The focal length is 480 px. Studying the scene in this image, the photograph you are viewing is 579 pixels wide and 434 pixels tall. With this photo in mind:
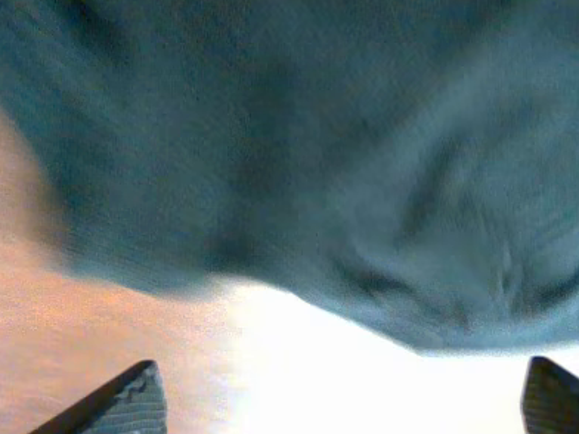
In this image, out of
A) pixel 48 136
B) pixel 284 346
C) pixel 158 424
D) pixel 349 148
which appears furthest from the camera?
pixel 284 346

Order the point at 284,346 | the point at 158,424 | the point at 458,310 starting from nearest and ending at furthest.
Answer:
the point at 158,424 → the point at 284,346 → the point at 458,310

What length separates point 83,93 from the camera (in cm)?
11.7

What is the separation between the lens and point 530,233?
0.648 ft

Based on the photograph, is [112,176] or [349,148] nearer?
[112,176]

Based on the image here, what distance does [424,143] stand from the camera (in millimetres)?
158

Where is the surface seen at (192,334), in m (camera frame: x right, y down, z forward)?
(-0.030, 0.037, 0.155)

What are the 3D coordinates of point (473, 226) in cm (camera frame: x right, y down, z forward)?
(7.3, 0.4, 18.2)

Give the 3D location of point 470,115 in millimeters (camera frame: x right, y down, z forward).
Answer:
(63, -35, 160)

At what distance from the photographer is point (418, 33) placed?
0.460 ft

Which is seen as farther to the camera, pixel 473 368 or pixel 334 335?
pixel 473 368

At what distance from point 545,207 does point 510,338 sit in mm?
71

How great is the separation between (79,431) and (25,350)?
7.9 cm

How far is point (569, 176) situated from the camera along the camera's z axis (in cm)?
19.2

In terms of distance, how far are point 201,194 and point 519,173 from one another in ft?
0.403

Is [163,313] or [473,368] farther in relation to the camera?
[473,368]

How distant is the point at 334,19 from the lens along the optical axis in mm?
130

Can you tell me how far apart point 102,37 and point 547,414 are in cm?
12.0

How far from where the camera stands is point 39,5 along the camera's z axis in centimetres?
10.7

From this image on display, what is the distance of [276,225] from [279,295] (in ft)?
0.087

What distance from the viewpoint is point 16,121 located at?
11.5 cm

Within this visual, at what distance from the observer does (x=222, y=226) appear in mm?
144

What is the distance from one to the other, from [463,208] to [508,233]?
0.032m
